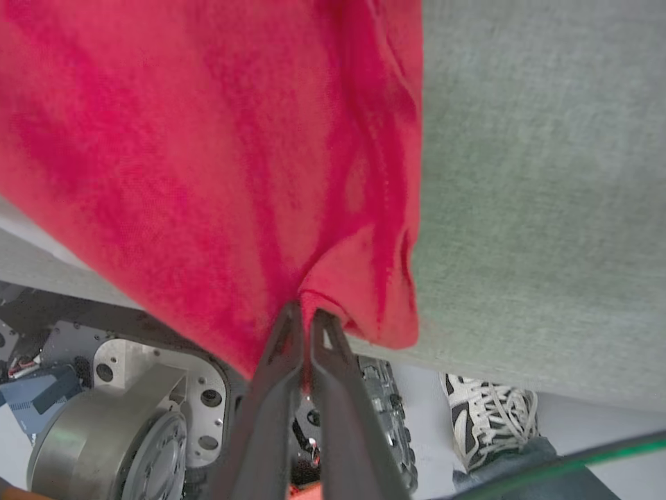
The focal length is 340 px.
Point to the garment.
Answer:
(270,174)

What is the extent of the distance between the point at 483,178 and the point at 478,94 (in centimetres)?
2.5

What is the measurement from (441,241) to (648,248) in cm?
6.4

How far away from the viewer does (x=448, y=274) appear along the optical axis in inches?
5.07

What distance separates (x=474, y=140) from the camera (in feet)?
0.359

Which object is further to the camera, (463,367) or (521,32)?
(463,367)

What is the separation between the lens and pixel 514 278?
12.6cm

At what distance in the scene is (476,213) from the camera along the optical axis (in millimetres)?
119

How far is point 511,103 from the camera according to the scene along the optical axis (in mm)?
105

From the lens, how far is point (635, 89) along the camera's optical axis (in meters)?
0.101

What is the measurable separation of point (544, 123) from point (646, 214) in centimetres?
4.5

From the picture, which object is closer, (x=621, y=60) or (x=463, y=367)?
(x=621, y=60)

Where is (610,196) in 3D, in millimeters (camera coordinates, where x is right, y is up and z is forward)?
(86, 17, 113)

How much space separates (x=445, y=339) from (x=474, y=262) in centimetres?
3.4

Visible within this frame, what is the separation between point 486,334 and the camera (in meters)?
0.136

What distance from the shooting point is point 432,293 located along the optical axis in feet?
0.433

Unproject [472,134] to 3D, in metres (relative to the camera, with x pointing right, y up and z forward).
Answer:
(0.042, 0.035, 0.109)
